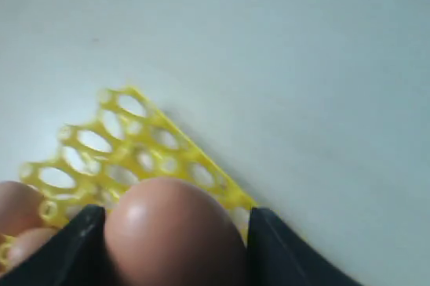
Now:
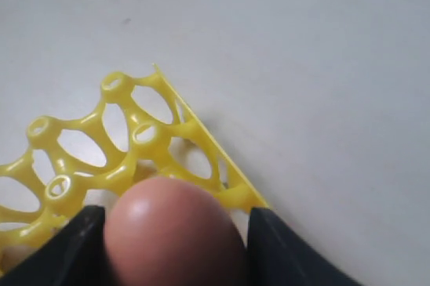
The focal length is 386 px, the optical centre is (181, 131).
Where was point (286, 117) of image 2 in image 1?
[216, 101]
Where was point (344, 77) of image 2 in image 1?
[247, 72]
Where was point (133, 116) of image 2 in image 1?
[121, 116]
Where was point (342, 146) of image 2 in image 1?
[248, 115]
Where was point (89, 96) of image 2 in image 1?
[83, 103]
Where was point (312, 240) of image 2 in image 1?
[236, 171]
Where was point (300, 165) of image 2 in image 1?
[226, 130]
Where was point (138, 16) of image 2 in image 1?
[105, 37]
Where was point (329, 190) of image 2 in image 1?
[243, 142]
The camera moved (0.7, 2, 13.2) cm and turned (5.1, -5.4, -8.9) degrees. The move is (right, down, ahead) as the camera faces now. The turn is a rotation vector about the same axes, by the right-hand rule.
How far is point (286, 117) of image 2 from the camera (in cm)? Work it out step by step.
Same point in image 1: (216, 101)
Lens distortion: small
Corrected for the turn = (216, 101) rotated by (-5.1, 5.4, 8.9) degrees = (254, 144)
Shift in x = 254 - 286 = -32 px
Pixels from centre = 254 - 181 = 73 px
Depth = (focal length · move right - pixels from centre · move ahead) / shift = (386 · 0.7 - 73 · 13.2) / (-32) = (270.2 - 963.6) / (-32) = -693.4 / (-32) = 21.7 cm
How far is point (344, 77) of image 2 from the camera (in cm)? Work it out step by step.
Same point in image 1: (247, 72)
Lens distortion: small
Corrected for the turn = (247, 72) rotated by (-5.1, 5.4, 8.9) degrees = (290, 120)
Shift in x = 290 - 344 = -54 px
Pixels from centre = 290 - 181 = 109 px
Depth = (focal length · move right - pixels from centre · move ahead) / shift = (386 · 0.7 - 109 · 13.2) / (-54) = (270.2 - 1438.8) / (-54) = -1168.6 / (-54) = 21.6 cm
